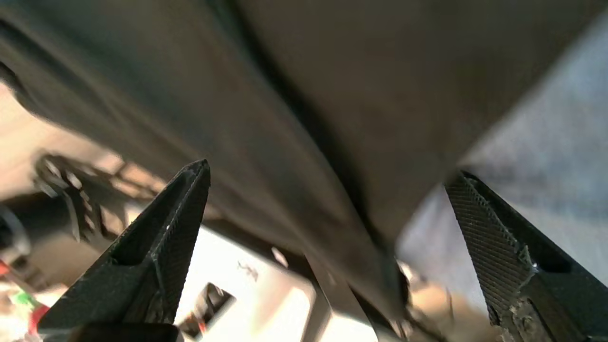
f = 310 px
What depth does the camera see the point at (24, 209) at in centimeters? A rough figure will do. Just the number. 38
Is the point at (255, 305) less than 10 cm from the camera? No
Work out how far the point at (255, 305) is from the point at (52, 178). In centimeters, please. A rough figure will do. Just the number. 34
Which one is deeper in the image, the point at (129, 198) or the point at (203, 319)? point at (129, 198)
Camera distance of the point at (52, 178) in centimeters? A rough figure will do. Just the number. 42
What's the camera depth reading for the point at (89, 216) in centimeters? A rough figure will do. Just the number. 44
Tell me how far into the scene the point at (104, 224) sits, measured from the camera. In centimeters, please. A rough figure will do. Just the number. 44
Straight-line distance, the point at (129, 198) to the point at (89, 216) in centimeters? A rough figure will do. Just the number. 10
